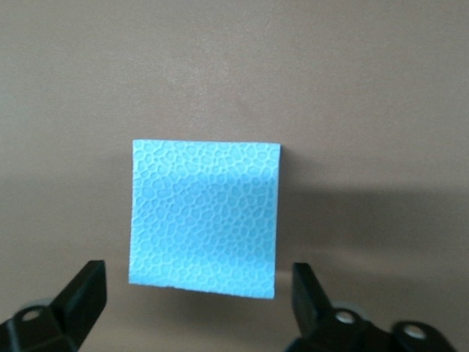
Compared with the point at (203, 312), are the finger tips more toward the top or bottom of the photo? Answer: Top.
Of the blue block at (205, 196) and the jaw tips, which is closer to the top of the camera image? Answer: The blue block at (205, 196).
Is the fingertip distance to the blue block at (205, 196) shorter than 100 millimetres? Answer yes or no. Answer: Yes.
